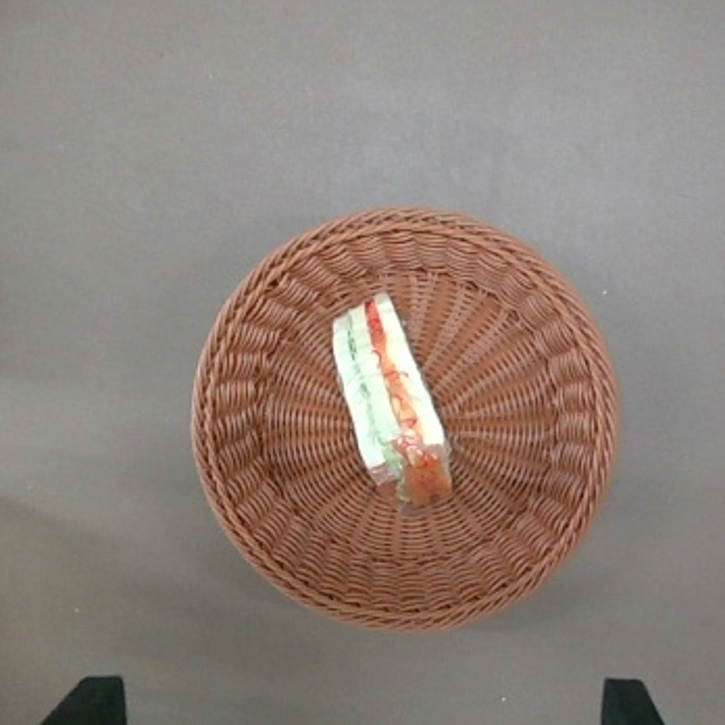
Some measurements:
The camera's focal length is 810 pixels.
Does this frame include the reddish-brown wicker basket?

yes

Euclidean distance, fingertips → the sandwich? Reply in plain English.

It measures 13.7 in.

